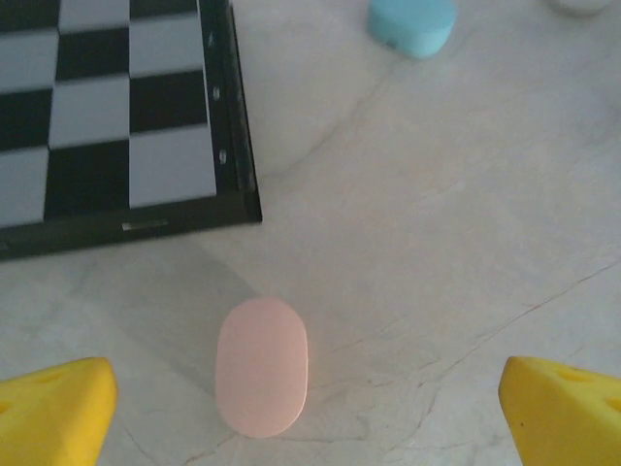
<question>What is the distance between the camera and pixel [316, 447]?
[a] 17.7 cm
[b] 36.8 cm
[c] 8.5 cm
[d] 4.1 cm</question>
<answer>[a]</answer>
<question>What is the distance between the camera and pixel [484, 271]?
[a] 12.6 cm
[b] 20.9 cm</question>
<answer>[b]</answer>
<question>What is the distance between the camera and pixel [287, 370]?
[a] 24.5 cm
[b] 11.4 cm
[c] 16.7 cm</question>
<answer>[c]</answer>
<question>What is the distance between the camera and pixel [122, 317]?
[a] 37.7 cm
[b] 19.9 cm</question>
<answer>[b]</answer>
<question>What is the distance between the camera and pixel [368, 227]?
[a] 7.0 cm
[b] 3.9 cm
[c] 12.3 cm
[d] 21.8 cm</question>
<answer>[d]</answer>
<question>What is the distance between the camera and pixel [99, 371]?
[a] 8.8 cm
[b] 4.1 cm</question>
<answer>[a]</answer>
